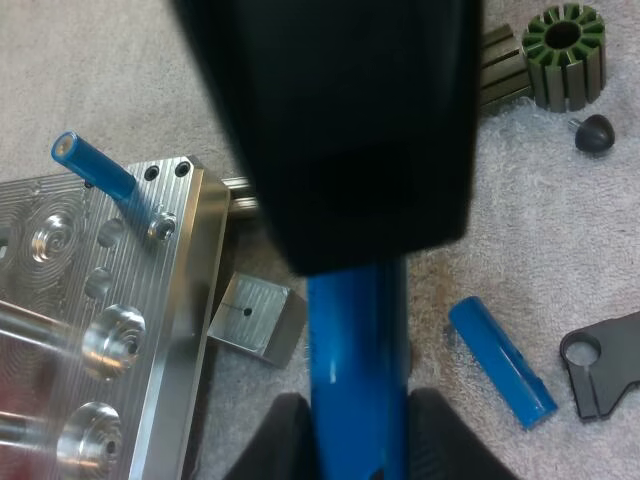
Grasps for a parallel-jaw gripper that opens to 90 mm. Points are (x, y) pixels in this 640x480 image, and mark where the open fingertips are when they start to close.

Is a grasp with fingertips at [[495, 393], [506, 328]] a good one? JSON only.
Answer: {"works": false, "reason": "too_narrow"}

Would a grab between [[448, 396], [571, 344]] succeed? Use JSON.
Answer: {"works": false, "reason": "blocked"}

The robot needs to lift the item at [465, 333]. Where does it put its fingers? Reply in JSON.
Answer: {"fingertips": [[465, 384], [538, 338]]}

